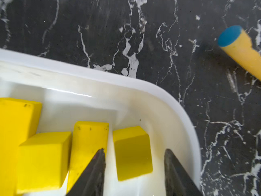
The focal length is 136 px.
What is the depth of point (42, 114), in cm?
12.5
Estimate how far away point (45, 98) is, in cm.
12.6
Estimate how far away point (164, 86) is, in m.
0.16
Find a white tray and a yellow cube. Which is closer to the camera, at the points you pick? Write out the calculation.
White tray: pixel (173, 102), depth ≈ 8.8 cm
Yellow cube: pixel (131, 153), depth ≈ 10.9 cm
Comparison: 8.8 < 10.9
Closer to the camera: white tray
